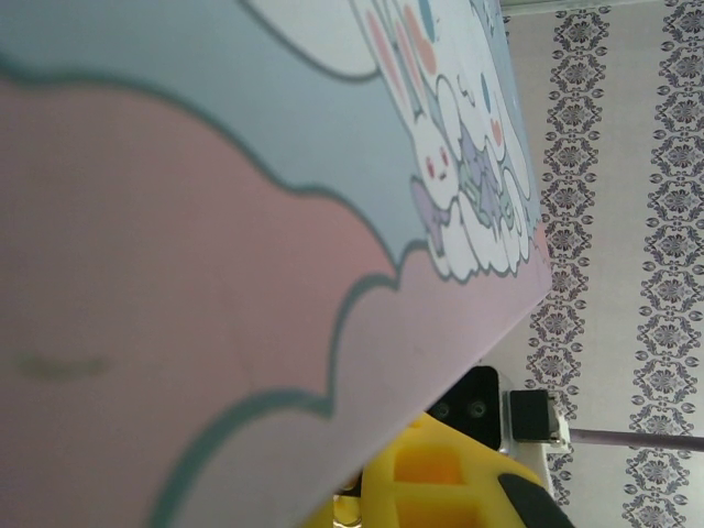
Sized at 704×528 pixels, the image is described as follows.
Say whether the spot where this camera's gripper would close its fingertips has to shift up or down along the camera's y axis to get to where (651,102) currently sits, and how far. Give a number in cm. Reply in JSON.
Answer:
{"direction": "up", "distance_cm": 25.8}

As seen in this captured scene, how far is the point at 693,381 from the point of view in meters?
0.550

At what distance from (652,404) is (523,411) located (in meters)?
0.500

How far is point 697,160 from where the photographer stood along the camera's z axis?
0.561 metres

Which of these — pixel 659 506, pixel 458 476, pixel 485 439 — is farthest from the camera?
pixel 659 506

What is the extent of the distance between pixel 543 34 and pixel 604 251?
329 mm

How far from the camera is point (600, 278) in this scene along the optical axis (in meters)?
0.592

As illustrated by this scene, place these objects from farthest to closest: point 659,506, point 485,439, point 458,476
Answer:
point 659,506 > point 485,439 > point 458,476

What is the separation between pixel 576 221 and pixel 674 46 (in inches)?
10.27

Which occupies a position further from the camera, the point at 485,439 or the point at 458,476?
the point at 485,439

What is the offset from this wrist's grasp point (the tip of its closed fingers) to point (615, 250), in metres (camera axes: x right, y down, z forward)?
(0.370, -0.058, 0.494)

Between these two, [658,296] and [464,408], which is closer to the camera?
[464,408]

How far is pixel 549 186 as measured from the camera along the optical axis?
2.033 feet

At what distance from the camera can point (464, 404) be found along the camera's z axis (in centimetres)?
20.8

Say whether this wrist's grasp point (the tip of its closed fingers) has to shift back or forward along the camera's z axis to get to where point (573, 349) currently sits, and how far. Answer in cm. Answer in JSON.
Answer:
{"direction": "forward", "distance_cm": 50.4}

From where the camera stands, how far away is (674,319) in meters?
0.560

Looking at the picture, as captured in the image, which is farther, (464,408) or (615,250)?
(615,250)

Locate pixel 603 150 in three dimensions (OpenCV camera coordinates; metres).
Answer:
(0.361, -0.164, 0.598)

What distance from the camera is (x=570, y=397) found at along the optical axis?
0.595 m

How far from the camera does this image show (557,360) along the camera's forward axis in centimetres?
60.4

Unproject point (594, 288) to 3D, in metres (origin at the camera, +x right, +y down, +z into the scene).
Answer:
(0.345, 0.029, 0.593)

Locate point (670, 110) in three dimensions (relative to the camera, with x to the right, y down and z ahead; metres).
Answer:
(0.437, -0.211, 0.574)

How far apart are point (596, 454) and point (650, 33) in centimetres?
58.0

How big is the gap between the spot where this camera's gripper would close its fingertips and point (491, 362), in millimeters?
590

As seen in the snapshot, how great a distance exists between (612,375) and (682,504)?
17.7cm

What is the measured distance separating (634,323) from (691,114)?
0.939 ft

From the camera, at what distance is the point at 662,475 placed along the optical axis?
1.837ft
